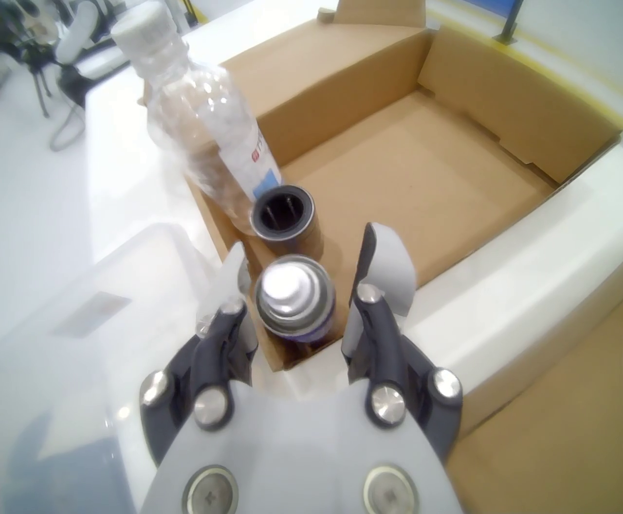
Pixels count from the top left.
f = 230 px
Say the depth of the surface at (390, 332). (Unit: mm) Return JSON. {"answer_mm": 71}
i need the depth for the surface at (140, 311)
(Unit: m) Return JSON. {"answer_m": 0.246}
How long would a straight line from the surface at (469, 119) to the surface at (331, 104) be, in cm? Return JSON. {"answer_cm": 16.1}
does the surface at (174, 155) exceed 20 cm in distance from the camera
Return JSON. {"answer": false}
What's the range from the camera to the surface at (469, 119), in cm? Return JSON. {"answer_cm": 25.8}
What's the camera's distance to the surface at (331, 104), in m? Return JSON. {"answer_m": 0.261}
